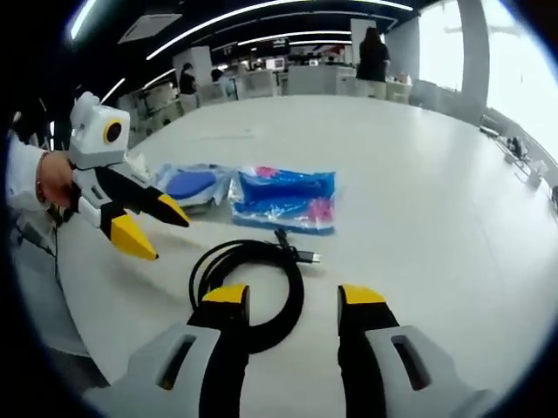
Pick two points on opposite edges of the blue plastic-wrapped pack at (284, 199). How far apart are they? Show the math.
Actual span ≈ 13.2 cm
Edges: (228, 196), (333, 203)
Span in pixels = √((333 − 228)² + (203 − 196)²) = 105 px
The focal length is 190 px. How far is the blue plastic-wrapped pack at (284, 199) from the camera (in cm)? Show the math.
Depth = focal length × actual span / span in pixels = 190 × 13.2 / 105 = 23.9 cm
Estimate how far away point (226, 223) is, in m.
0.227
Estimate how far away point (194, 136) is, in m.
0.531
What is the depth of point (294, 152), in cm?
34.9
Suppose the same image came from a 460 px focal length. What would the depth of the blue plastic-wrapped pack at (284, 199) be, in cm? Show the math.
Depth = focal length × actual span / span in pixels = 460 × 13.2 / 105 = 57.8 cm
